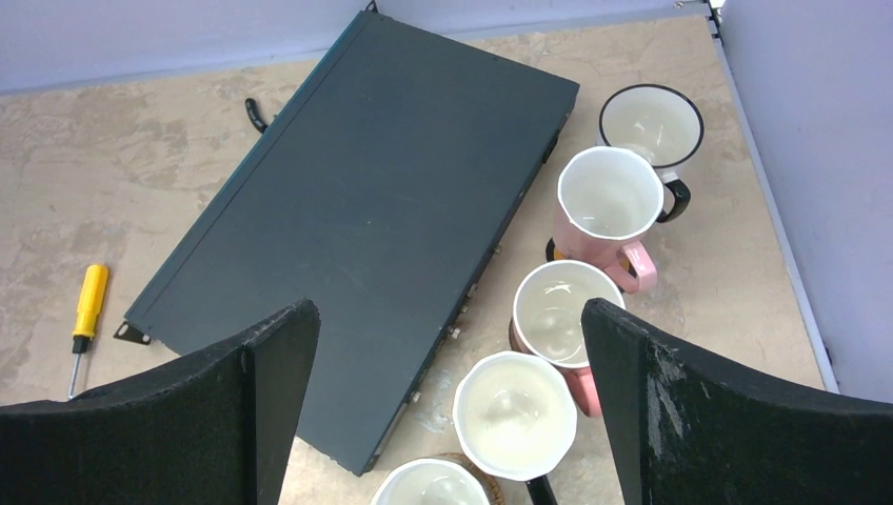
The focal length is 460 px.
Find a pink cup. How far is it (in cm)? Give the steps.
Location: (609, 183)
Edge pixels: (555, 214), (653, 222)
Size in the image = √((653 − 555)² + (222 − 214)²) = 98 px
True size ≈ 7.9 cm
Depth = focal length × true size / size in the image = 460 × 7.9 / 98 = 37.1 cm
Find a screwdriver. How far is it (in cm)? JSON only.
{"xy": [97, 273], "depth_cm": 50.2}
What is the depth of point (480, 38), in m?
0.587
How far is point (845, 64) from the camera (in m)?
0.407
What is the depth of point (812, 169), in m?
0.450
